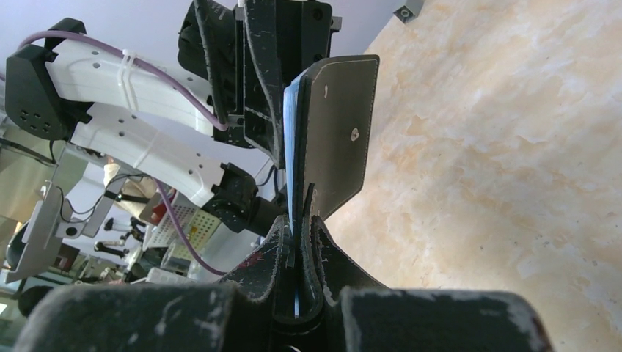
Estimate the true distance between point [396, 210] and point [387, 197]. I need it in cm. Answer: About 2.8 centimetres.
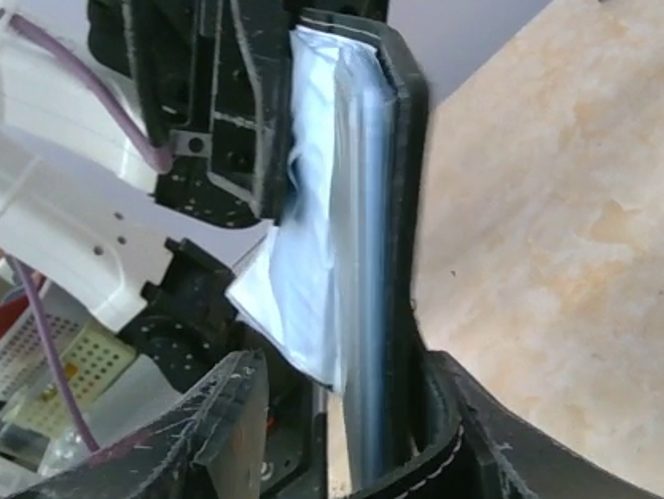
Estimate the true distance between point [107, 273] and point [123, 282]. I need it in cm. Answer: About 1.2 centimetres.
